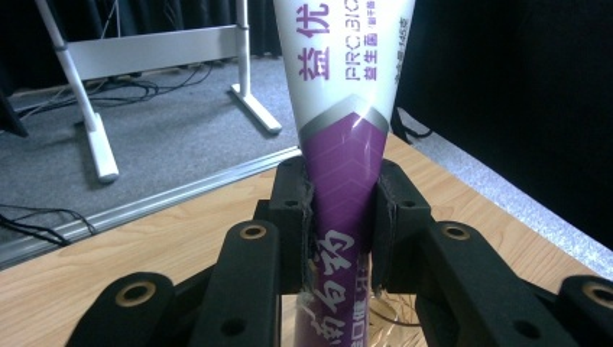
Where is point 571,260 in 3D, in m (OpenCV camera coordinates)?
(0.316, 0.104, 0.370)

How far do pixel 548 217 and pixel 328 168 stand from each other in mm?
1519

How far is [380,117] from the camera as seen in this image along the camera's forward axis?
8.6 cm

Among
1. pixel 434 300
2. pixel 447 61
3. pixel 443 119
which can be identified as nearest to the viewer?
pixel 434 300

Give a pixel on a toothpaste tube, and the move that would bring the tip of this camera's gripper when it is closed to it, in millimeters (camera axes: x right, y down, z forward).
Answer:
(346, 109), offset (1, -25, -30)

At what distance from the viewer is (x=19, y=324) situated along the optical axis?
0.266 m

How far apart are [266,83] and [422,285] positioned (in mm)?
1966

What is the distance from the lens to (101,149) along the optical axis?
1.286m

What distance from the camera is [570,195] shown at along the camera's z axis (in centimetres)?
108.5

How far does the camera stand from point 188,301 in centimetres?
6.6

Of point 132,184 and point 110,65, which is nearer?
point 132,184

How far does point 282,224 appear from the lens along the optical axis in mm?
78

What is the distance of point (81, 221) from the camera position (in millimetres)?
1049

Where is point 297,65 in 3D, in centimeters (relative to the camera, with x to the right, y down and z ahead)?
(-0.3, -2.9, 8.3)

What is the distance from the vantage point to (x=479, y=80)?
3.979 feet

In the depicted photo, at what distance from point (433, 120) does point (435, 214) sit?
119.3cm

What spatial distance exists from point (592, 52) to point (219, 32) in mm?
1393
